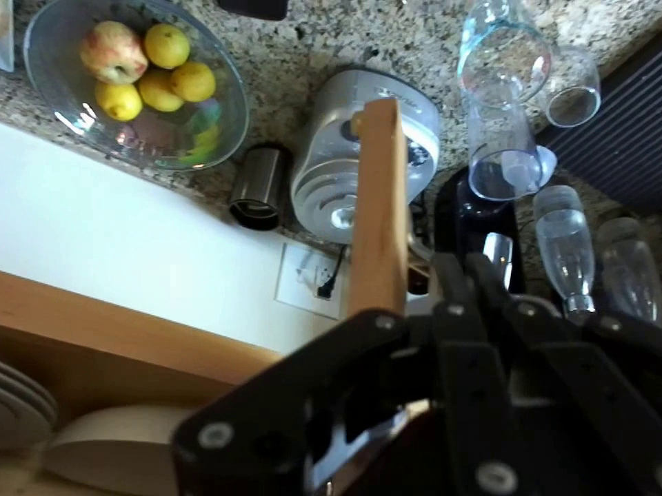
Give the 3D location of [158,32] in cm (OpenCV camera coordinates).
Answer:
(-23.4, -29.5, 71.4)

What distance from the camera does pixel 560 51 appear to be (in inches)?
27.44

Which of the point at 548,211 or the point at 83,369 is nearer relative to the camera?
the point at 83,369

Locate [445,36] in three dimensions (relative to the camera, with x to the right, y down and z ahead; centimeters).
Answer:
(16.4, -30.2, 71.3)

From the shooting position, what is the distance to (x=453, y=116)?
2.689 feet

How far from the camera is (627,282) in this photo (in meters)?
0.871

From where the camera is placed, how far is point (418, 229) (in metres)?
1.032

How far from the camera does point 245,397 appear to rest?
95 millimetres

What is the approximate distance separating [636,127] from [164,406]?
2.554ft

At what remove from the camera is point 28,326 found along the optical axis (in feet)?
1.234

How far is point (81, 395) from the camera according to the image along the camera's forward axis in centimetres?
43.6

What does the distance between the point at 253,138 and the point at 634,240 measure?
729 millimetres

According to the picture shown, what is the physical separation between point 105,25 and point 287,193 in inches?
14.18

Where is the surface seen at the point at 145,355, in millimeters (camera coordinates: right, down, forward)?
(-143, 83, 404)

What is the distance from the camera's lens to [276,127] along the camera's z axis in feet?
2.876

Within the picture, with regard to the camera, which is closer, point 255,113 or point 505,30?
point 505,30

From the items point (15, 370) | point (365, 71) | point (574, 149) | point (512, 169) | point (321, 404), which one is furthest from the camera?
point (574, 149)

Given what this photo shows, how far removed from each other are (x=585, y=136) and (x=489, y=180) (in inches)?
9.04

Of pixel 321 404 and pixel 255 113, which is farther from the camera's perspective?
pixel 255 113

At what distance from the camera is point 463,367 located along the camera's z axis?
3.74 inches

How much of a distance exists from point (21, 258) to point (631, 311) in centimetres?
95.8

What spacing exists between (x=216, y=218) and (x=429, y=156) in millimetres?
389

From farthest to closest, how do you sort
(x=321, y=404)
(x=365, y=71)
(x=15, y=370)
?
(x=365, y=71) → (x=15, y=370) → (x=321, y=404)
